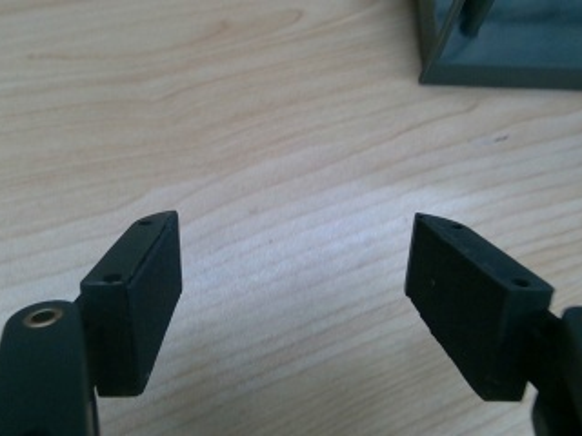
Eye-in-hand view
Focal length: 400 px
(1) From the camera, how far is the spot at (488, 413)? Round it.
Solution: Looks like 5 inches.
(2) Could you estimate how far the spot at (548, 224) is from the camera? Round it.
Solution: That's 6 inches.
(3) Which is nearer in depth, the spot at (459, 346) or the spot at (124, 71)?
Solution: the spot at (459, 346)
(4) Estimate the distance between the camera and the spot at (526, 371). Round it.
Solution: Looks like 3 inches.
(5) I need to know which is nearer the camera, the spot at (390, 73) or the spot at (211, 333).
Solution: Looks like the spot at (211, 333).
(6) Length of the straight line joining the spot at (459, 346) and the spot at (548, 224)? Round it.
Solution: I'd say 4 inches.
